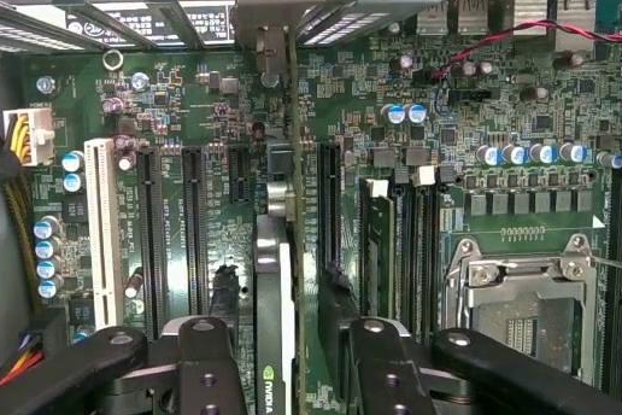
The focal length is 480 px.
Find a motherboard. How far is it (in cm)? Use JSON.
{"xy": [446, 202], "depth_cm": 22.4}
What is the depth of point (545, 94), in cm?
21.0
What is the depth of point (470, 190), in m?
0.22
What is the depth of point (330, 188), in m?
0.22
